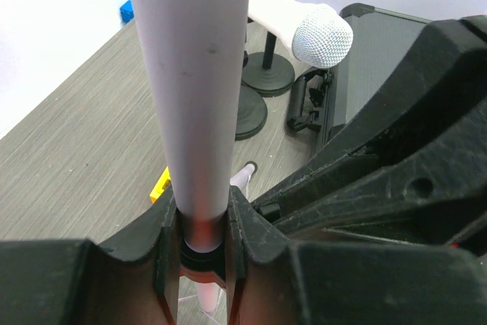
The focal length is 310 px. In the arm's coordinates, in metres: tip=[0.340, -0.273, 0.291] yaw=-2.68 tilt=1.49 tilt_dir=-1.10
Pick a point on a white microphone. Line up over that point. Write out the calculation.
White microphone: pixel (307, 25)
Spot straight below the gripper: (214, 299)
Error right in the image ≈ 0.083 m
Error up in the image ≈ 0.158 m
Image right, in the arm's axes = (cos(yaw), sin(yaw)) = (cos(-2.68), sin(-2.68)) = (-0.895, -0.445)
Image up, in the arm's axes = (-sin(yaw), cos(yaw)) = (0.445, -0.895)
Move = error right * image right + error up * image up = 0.083 * (-0.895, -0.445) + 0.158 * (0.445, -0.895) = (-0.004, -0.178) m
Target = tip + move = (0.340, -0.273) + (-0.004, -0.178) = (0.336, -0.451) m
Length of the move = sqrt((-0.004)^2 + (-0.178)^2) = 0.178 m
Lined up already (within 0.02 m)? 0.178 >= 0.02, so no
